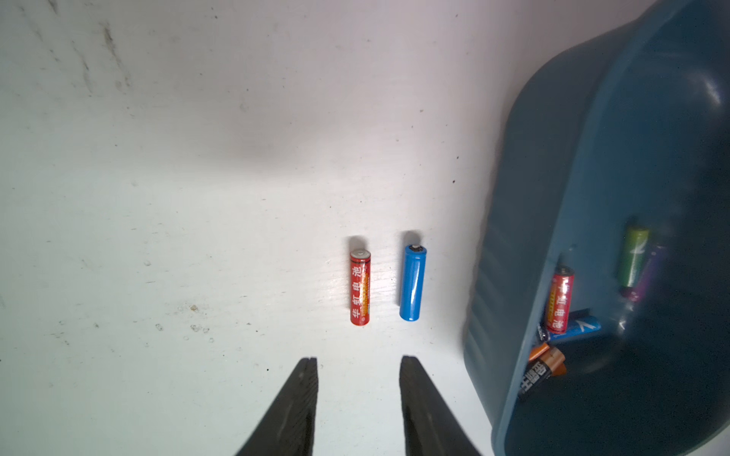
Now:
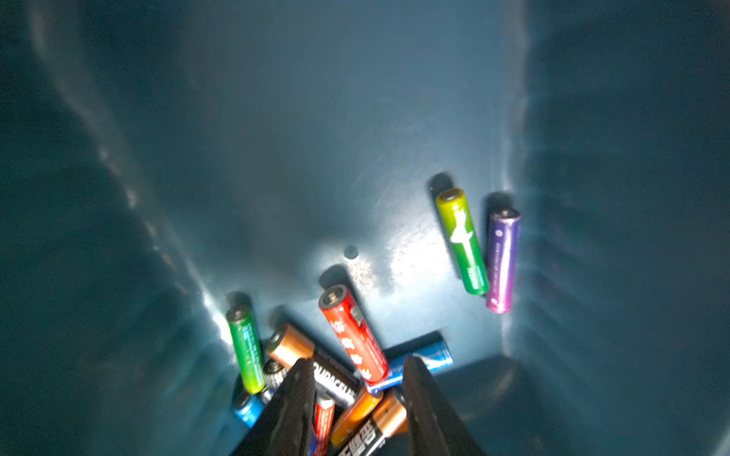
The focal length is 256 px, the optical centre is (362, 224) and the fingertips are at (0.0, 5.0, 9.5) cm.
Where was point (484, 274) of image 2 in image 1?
[637, 275]
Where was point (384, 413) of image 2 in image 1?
[549, 357]
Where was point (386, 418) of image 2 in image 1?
[553, 360]
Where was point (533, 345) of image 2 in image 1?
[641, 329]
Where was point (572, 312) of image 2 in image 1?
[677, 309]
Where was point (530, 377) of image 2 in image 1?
[632, 350]
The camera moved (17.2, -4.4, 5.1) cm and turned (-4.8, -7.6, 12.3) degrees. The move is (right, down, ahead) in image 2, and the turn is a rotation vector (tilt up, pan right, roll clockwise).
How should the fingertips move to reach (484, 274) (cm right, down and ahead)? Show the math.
Same point in image 1: (637, 275)
Lens distortion: small
With the camera's turn undone = (637, 275) rotated by (4.8, 7.6, -12.3) degrees = (725, 186)
Disparity in x = 725 - 484 = 241 px
Pixels from centre = 725 - 362 = 363 px
Depth = (focal length * move right - pixels from centre * move ahead) / disparity = (256 * 17.2 - 363 * 5.1) / 241 = (4403.2 - 1851.3) / 241 = 2551.9 / 241 = 10.6 cm
Right of the camera ~ 5.1 cm
Down from the camera ~ 1.9 cm
Offset = (right, down, depth) - fingertips = (5.1, 1.9, 10.6) - (0.0, 5.0, 9.5) = (5.1, -3.1, 1.1) cm
Would the fingertips close on that exact spot? no
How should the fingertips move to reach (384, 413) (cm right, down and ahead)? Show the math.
Same point in image 1: (549, 357)
Lens distortion: small
With the camera's turn undone = (549, 357) rotated by (4.8, 7.6, -12.3) degrees = (624, 296)
Disparity in x = 624 - 384 = 240 px
Pixels from centre = 624 - 362 = 262 px
Depth = (focal length * move right - pixels from centre * move ahead) / disparity = (256 * 17.2 - 262 * 5.1) / 240 = (4403.2 - 1336.2) / 240 = 3067 / 240 = 12.8 cm
Right of the camera ~ 1.1 cm
Down from the camera ~ 8.9 cm
Offset = (right, down, depth) - fingertips = (1.1, 8.9, 12.8) - (0.0, 5.0, 9.5) = (1.1, 3.9, 3.3) cm
Would the fingertips close on that exact spot? no
